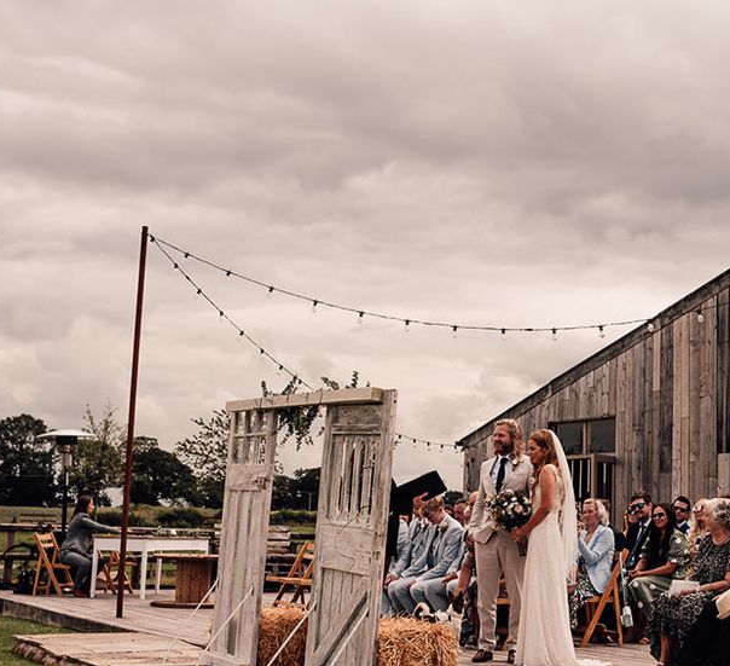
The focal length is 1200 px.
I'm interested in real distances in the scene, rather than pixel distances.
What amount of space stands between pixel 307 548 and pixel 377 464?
7663 millimetres

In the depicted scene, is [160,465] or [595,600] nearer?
[595,600]

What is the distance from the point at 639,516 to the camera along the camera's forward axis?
12.1 metres

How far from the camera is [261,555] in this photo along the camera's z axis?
8854 millimetres

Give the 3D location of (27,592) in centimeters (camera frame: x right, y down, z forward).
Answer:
(-477, 367, 1698)

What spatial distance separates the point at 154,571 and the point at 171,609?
875 cm

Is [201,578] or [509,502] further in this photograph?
[201,578]

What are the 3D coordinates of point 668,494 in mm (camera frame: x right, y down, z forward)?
(4046, 2156, 15944)

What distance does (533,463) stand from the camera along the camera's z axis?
9526 mm

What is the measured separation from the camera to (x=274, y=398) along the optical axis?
891 centimetres

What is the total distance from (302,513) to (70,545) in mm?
17417

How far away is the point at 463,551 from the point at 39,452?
183 ft

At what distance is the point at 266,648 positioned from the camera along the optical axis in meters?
8.96

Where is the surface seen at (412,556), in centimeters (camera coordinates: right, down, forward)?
(47, 220, 1183)

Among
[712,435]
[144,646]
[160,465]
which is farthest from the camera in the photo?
[160,465]

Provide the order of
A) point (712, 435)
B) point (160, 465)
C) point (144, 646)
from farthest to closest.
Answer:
point (160, 465)
point (712, 435)
point (144, 646)

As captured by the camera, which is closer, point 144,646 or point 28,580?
point 144,646

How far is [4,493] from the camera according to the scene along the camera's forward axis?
5730cm

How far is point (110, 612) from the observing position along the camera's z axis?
14.3m

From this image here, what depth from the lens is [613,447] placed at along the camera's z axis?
17163 millimetres

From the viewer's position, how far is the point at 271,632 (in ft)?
29.3

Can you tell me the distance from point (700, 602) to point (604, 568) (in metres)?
2.94

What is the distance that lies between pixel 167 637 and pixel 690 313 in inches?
328
